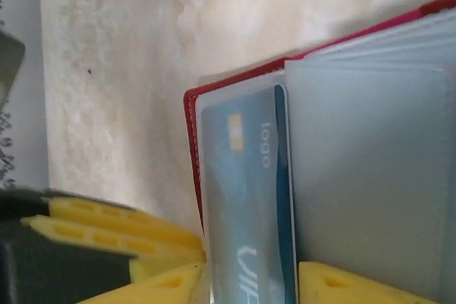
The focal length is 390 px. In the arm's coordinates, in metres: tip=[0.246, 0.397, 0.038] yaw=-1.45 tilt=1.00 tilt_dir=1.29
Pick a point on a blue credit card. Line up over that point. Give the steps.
Blue credit card: at (246, 185)
Where the gripper would land: (291, 268)
Gap right in the picture ≈ -0.023 m
Gap up in the picture ≈ 0.017 m
Picture right, in the arm's axes = (cos(yaw), sin(yaw)) = (cos(-1.45), sin(-1.45)) = (0.121, -0.993)
Picture up, in the arm's axes = (-sin(yaw), cos(yaw)) = (0.993, 0.121)
Move = gap right × picture right + gap up × picture up = -0.023 × (0.121, -0.993) + 0.017 × (0.993, 0.121) = (0.014, 0.025) m
Target = tip + move = (0.246, 0.397) + (0.014, 0.025) = (0.260, 0.422) m
Length of the move = √(0.014² + 0.025²) = 0.029 m
Lined up before moving (within 0.02 m)? 0.029 ≥ 0.02, so no
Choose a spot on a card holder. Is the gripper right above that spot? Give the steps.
Card holder: at (371, 124)
Where the gripper would land: (291, 268)
Gap right in the picture ≈ 0.020 m
Gap up in the picture ≈ 0.038 m
Picture right, in the arm's axes = (cos(yaw), sin(yaw)) = (cos(-1.45), sin(-1.45)) = (0.121, -0.993)
Picture up, in the arm's axes = (-sin(yaw), cos(yaw)) = (0.993, 0.121)
Move = gap right × picture right + gap up × picture up = 0.020 × (0.121, -0.993) + 0.038 × (0.993, 0.121) = (0.040, -0.015) m
Target = tip + move = (0.246, 0.397) + (0.040, -0.015) = (0.286, 0.382) m
Length of the move = √(0.040² + (-0.015)²) = 0.043 m
Lined up (within 0.02 m)? 0.043 ≥ 0.02, so no
